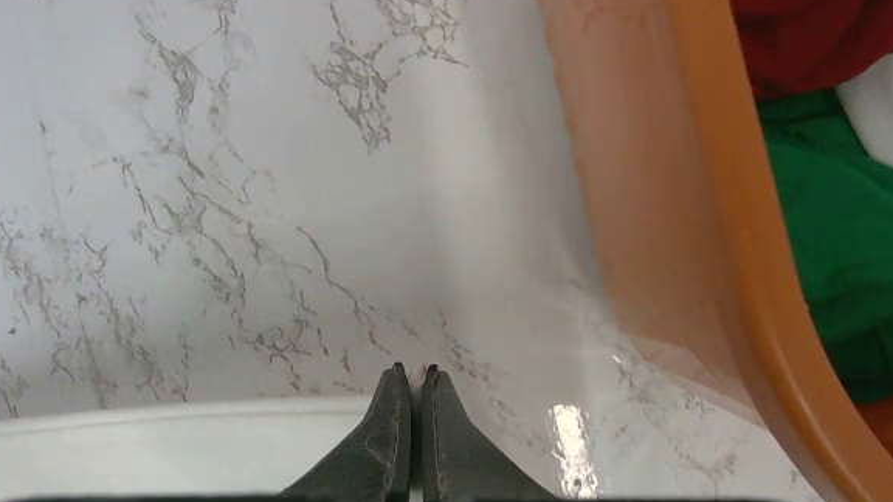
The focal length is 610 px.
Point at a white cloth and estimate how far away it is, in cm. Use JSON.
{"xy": [882, 99], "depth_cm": 19.1}
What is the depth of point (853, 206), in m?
0.177
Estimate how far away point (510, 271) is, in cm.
26.2
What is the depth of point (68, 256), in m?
0.278
